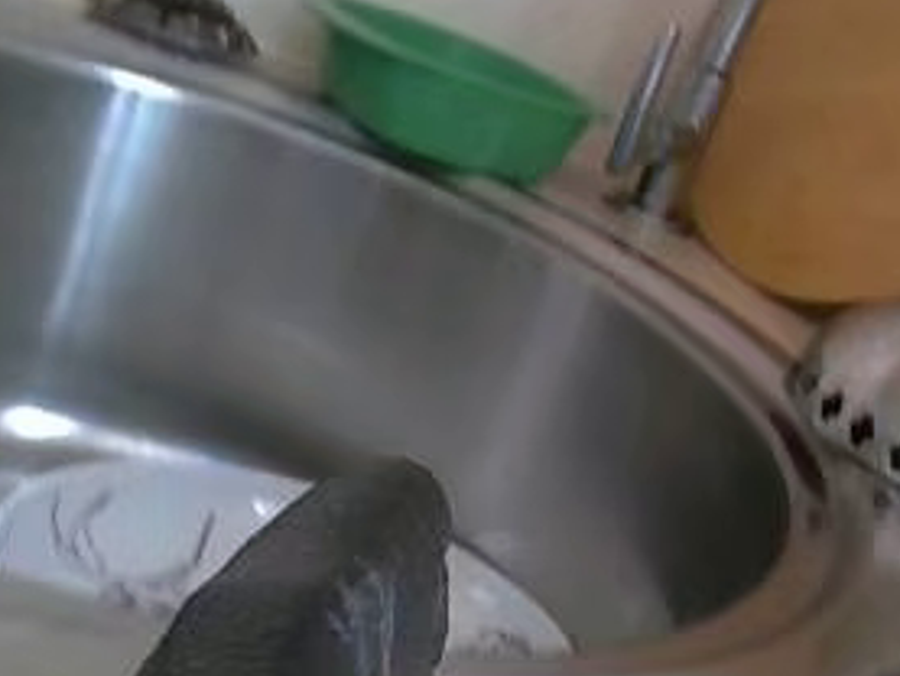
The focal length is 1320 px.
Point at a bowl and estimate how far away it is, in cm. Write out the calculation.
Position in the image: (443, 99)
Opposite edges: (328, 48), (566, 152)
Size in the image = sqrt((566 - 328)^2 + (152 - 48)^2) = 260 px
Actual size ≈ 11.4 cm
Depth = focal length * actual size / size in the image = 1320 * 11.4 / 260 = 57.9 cm
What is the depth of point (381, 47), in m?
0.542
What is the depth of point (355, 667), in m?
0.070
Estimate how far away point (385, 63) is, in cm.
55.1
